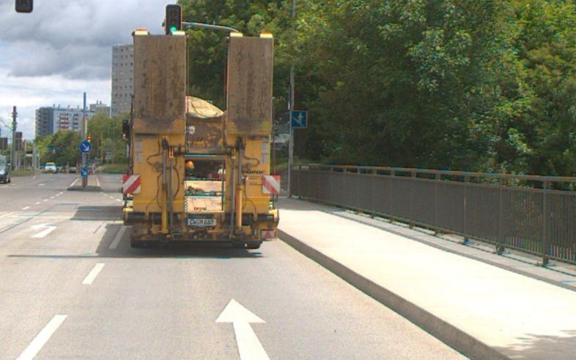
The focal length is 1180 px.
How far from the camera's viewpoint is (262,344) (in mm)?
10111

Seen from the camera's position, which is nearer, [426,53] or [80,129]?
[426,53]

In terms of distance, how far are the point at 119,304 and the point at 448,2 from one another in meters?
23.0

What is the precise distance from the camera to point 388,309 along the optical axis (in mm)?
12738

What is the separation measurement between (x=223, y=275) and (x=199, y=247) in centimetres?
520

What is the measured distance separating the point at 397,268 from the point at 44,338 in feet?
22.3

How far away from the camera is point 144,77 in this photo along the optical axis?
724 inches

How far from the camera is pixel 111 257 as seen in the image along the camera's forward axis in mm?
18875

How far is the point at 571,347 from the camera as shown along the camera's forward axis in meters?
9.13

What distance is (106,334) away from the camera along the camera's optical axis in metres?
10.5

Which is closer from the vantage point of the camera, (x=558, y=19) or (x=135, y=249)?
(x=135, y=249)

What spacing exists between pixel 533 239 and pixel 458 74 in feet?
60.2

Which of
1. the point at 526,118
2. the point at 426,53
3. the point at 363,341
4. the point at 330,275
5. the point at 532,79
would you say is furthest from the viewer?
the point at 532,79

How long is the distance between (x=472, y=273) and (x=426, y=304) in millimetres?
3558

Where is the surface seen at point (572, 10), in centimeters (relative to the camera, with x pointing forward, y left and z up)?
(4241, -1013, 575)

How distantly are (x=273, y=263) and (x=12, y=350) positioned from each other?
8769mm

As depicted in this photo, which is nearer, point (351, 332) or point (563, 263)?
point (351, 332)

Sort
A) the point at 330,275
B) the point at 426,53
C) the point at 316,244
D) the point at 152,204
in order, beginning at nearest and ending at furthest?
the point at 330,275, the point at 152,204, the point at 316,244, the point at 426,53

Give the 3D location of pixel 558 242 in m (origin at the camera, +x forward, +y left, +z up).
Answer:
(16.45, -3.72, -0.81)

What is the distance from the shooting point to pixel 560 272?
1560 cm

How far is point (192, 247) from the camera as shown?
69.7 feet

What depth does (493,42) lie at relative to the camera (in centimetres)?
3687

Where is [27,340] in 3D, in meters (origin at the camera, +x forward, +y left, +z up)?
(10.07, 2.24, -1.32)
